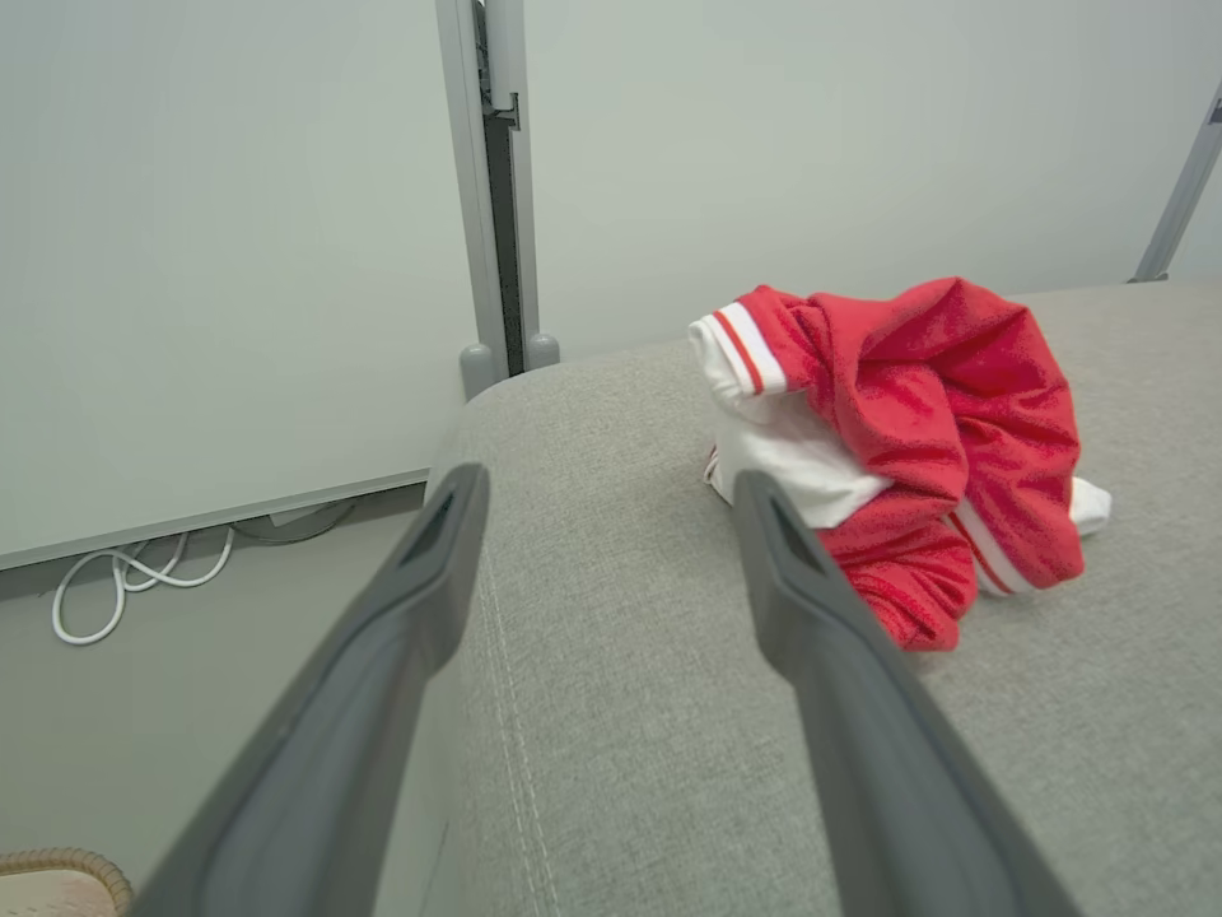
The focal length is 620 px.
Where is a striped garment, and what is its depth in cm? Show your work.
Location: (926, 434)
Opposite edges: (813, 294), (977, 595)
Apparent size = √((977 - 813)² + (595 - 294)²) = 343 px
Actual size ≈ 12.5 cm
Distance = focal length · actual size / apparent size = 620 · 12.5 / 343 = 22.6 cm
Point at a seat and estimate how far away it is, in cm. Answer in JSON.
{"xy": [1208, 702], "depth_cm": 20.6}
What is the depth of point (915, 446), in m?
0.22
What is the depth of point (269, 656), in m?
0.65
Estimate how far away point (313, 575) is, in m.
0.75
